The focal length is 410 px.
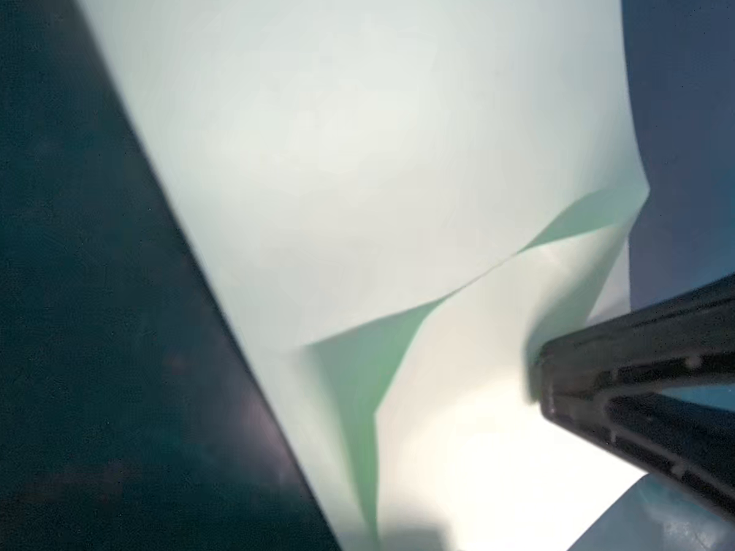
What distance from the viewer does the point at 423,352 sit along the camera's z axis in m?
0.077

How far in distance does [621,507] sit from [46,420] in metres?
0.158

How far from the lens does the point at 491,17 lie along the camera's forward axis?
71 mm

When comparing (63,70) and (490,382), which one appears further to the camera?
(490,382)

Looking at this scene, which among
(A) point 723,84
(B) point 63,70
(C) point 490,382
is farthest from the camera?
(A) point 723,84

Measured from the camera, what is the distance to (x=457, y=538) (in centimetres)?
8.8

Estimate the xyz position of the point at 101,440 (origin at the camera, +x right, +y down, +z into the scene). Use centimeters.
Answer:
(-3.3, 2.0, 5.9)

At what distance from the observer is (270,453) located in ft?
0.225

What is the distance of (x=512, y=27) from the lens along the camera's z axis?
7.4 cm

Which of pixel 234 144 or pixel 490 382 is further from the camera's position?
pixel 490 382

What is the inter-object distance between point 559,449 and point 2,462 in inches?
4.25

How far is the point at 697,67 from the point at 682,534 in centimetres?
18.4

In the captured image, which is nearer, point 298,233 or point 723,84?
point 298,233

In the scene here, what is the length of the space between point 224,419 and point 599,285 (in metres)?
0.090

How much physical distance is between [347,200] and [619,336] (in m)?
0.059

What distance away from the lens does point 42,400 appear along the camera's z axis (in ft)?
0.184

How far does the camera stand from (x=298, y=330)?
67mm

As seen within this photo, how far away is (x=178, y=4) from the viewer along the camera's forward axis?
56 millimetres

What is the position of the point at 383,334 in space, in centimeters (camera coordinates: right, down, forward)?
(0.3, 1.0, 7.3)

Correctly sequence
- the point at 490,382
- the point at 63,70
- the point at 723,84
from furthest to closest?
the point at 723,84, the point at 490,382, the point at 63,70

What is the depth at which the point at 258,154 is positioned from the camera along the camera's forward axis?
6.1 cm

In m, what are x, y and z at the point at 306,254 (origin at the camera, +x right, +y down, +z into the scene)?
(-0.008, -0.003, 0.066)

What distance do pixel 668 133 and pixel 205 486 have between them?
0.131 metres
